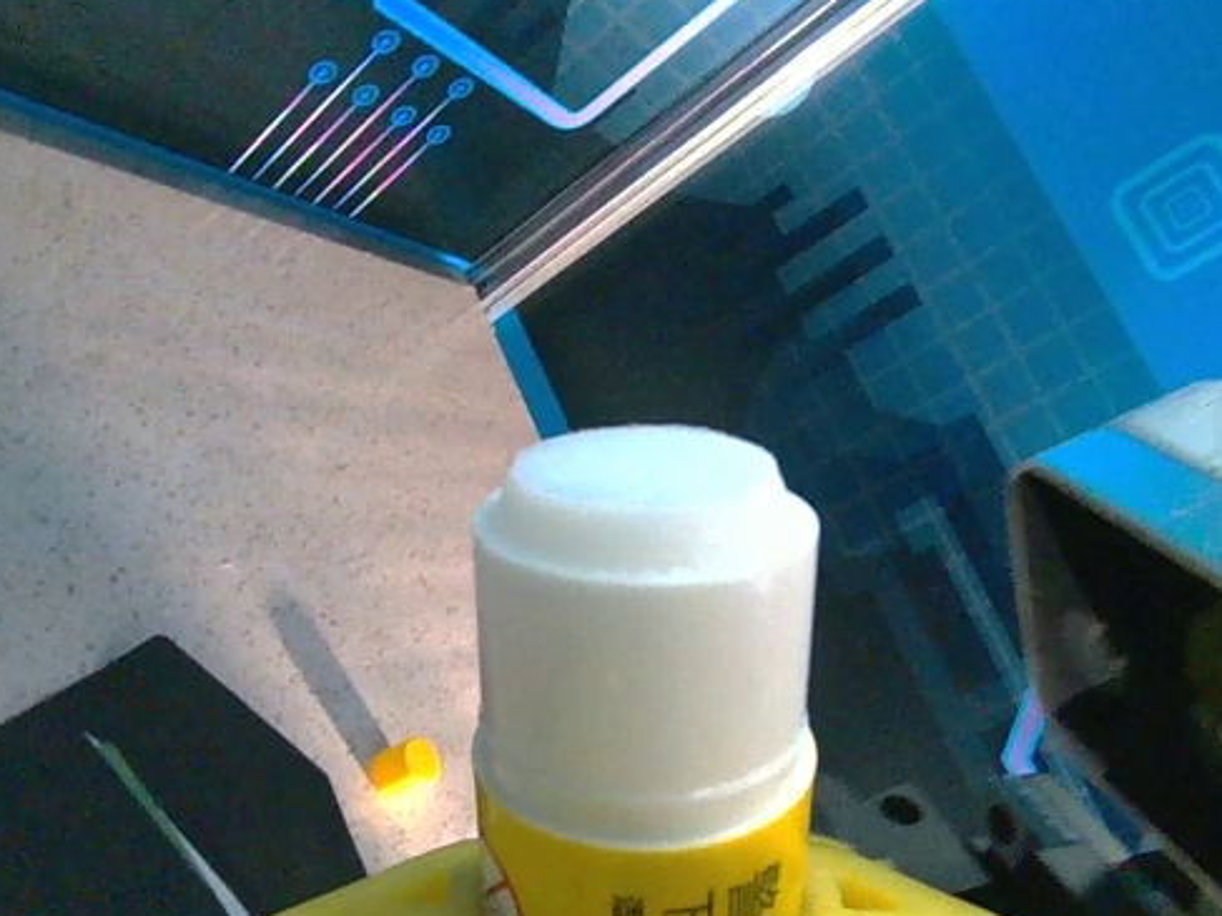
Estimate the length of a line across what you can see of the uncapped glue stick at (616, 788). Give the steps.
Actual size ≈ 2.3 cm
Edge pixels: (478, 788), (814, 788)
Size in pixels = 814 − 478 = 336 px
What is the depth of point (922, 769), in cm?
73.0
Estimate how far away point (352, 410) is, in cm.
60.9
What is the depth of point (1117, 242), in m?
0.659
